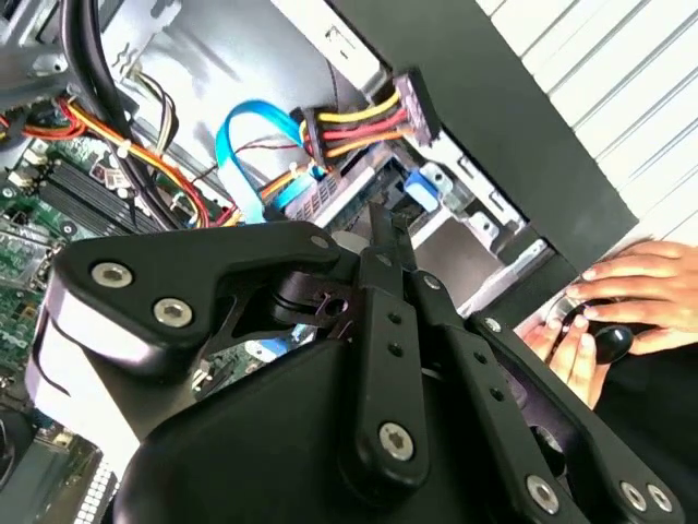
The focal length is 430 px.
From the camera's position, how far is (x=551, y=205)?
18.6 centimetres

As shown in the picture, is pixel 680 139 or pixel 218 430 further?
pixel 680 139

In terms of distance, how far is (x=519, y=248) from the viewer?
0.200 metres

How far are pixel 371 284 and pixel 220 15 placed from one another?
26.3cm

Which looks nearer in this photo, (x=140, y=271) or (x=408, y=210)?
(x=140, y=271)

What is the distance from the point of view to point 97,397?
2.63 inches

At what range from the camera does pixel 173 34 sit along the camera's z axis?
289 millimetres

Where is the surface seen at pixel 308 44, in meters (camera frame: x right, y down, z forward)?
(-0.028, -0.151, 0.301)

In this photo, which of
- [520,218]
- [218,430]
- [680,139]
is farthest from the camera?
[680,139]

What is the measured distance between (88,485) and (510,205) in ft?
1.324

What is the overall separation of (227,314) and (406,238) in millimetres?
73

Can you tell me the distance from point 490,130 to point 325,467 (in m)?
0.145

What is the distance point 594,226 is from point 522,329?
28.1 centimetres

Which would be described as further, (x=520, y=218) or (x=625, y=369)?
(x=625, y=369)

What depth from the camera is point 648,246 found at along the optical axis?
0.403 metres

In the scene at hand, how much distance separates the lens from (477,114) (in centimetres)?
16.4

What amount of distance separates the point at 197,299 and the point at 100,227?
0.967 feet

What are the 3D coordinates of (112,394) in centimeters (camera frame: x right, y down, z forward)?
(-3.6, 2.1, 6.5)

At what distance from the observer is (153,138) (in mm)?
316

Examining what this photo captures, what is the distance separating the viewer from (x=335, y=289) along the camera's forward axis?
114mm

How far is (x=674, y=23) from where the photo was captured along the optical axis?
0.325 metres

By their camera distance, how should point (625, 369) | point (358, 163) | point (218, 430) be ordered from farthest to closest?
point (625, 369)
point (358, 163)
point (218, 430)

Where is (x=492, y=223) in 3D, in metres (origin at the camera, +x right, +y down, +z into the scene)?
(0.068, -0.017, 0.203)
